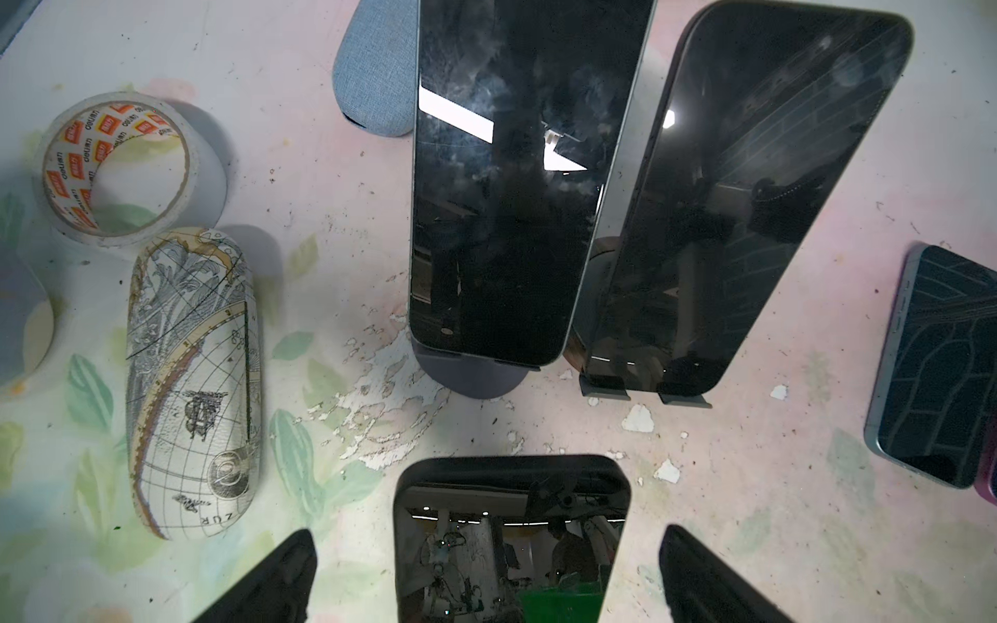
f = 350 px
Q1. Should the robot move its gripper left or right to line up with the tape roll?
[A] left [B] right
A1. A

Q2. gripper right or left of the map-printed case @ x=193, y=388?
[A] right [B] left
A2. A

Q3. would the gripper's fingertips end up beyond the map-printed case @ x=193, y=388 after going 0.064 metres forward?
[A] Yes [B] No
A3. B

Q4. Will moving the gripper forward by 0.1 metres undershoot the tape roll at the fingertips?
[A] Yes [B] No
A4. A

